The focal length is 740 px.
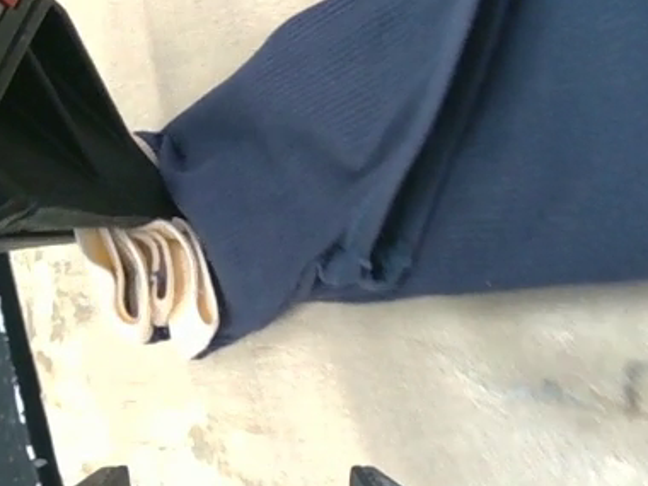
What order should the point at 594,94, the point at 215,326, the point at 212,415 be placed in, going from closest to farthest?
the point at 594,94 → the point at 215,326 → the point at 212,415

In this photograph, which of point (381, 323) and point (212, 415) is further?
point (212, 415)

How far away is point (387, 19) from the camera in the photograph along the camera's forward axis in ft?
0.63

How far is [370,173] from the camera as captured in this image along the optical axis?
0.635 feet

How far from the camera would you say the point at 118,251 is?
22.9 centimetres

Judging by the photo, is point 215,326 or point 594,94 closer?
point 594,94

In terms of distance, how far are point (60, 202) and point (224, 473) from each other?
0.12m

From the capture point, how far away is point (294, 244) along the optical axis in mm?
213

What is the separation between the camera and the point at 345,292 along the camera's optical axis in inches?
8.22

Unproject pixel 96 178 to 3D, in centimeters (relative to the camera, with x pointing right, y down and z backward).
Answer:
(-6.7, -1.9, -21.4)

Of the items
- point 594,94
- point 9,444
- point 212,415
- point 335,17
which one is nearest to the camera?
point 594,94

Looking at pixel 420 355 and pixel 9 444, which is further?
pixel 9 444

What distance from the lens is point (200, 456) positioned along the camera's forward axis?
264 mm

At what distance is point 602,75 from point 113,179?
135 millimetres

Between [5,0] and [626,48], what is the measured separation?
0.14 meters

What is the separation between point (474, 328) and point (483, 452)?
0.03 metres

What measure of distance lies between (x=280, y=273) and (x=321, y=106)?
0.05 meters

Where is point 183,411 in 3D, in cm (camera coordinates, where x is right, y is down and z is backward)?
(-5.3, 6.3, -27.0)

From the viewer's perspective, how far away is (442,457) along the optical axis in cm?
20.2

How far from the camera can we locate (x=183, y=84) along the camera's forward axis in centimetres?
26.5

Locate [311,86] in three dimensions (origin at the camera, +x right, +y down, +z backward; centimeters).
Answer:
(-0.4, -4.2, -20.2)

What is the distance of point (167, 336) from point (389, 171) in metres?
0.10

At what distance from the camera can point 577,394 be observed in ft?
0.59
